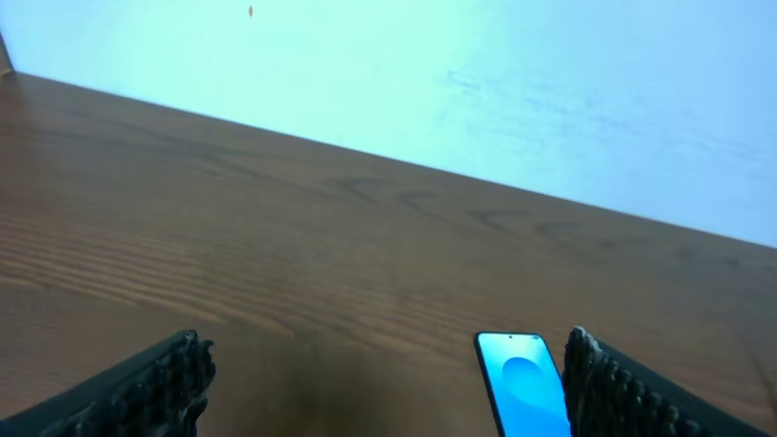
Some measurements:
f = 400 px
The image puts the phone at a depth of 36.2 centimetres.
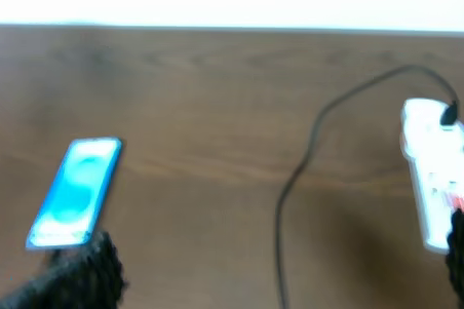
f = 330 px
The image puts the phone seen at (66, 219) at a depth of 40.4 centimetres.
